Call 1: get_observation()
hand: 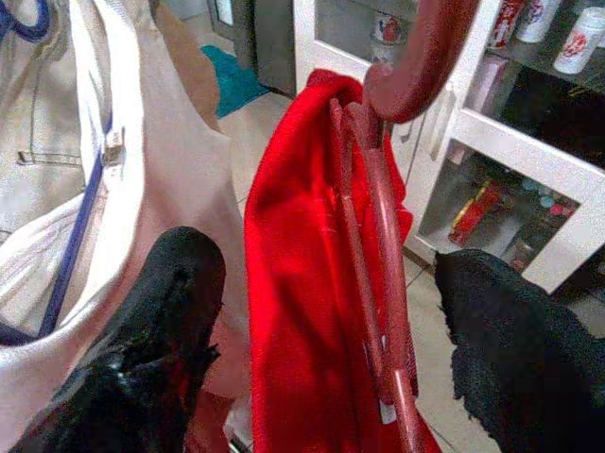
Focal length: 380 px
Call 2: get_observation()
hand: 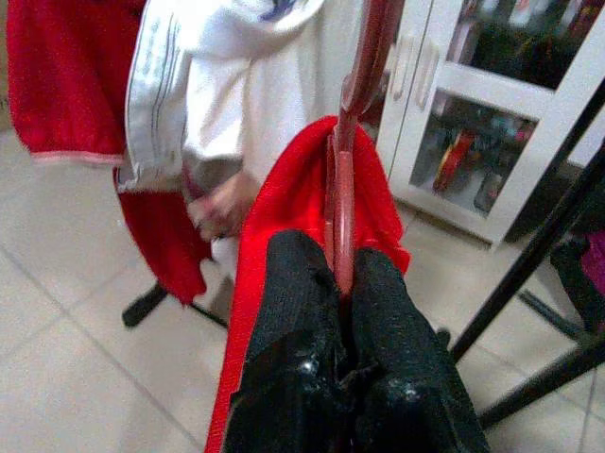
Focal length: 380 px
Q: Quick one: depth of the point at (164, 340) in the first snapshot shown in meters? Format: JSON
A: {"estimate_m": 0.065}
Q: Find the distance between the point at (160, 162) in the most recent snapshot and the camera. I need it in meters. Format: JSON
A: {"estimate_m": 0.434}
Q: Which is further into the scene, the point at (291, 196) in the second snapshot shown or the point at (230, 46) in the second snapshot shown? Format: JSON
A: {"estimate": "point at (230, 46) in the second snapshot shown"}
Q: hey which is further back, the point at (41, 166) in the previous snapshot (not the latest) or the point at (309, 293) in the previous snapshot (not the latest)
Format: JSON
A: {"estimate": "point at (41, 166) in the previous snapshot (not the latest)"}
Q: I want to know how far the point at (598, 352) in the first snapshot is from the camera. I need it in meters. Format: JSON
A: {"estimate_m": 0.061}
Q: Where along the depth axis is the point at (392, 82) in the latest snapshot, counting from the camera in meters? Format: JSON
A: {"estimate_m": 1.002}
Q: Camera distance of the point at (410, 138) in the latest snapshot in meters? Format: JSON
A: {"estimate_m": 1.073}
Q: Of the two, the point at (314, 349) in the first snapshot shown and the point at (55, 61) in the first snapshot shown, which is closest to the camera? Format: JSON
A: {"estimate": "point at (314, 349) in the first snapshot shown"}
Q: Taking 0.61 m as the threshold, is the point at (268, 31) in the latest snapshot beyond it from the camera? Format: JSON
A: {"estimate": false}
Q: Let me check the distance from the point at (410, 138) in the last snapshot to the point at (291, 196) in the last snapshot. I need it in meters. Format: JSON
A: {"estimate_m": 1.012}
